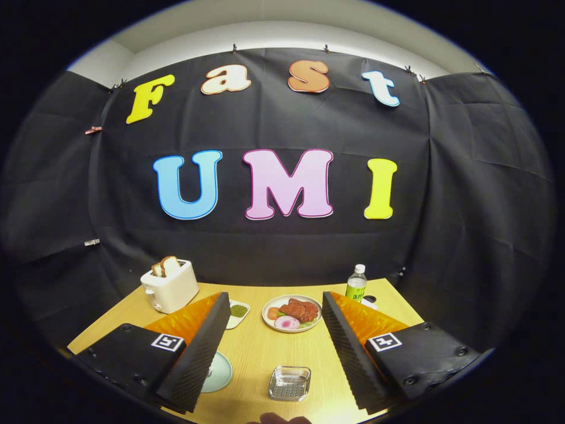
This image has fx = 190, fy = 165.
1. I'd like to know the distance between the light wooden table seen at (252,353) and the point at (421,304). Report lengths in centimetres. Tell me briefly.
Around 87.0 centimetres, point to point.
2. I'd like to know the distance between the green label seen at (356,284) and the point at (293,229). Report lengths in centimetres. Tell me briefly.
Around 37.0 centimetres, point to point.
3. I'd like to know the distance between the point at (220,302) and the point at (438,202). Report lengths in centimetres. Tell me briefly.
Around 99.8 centimetres, point to point.
